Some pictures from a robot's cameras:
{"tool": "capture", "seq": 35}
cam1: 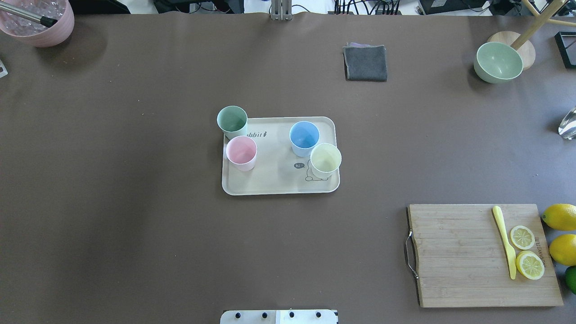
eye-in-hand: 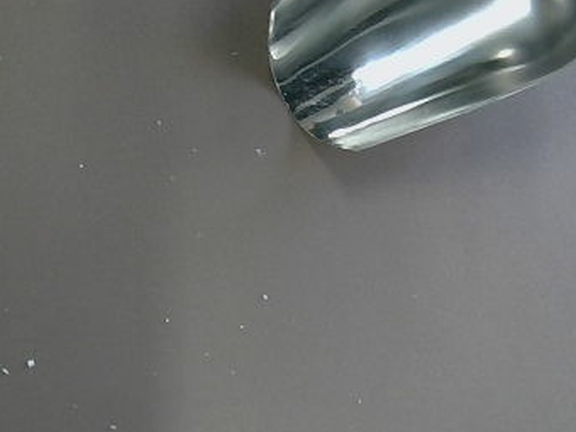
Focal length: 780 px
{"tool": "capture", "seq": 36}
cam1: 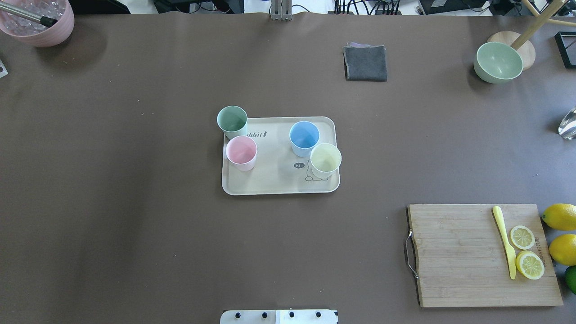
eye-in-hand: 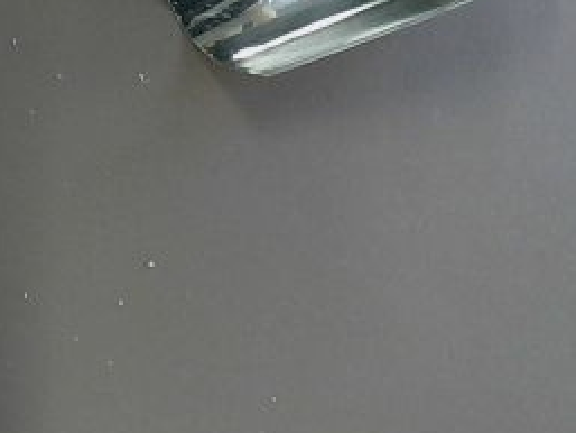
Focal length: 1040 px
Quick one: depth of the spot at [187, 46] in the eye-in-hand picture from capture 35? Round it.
About 34 cm.
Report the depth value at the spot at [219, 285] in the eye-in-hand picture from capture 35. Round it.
About 34 cm.
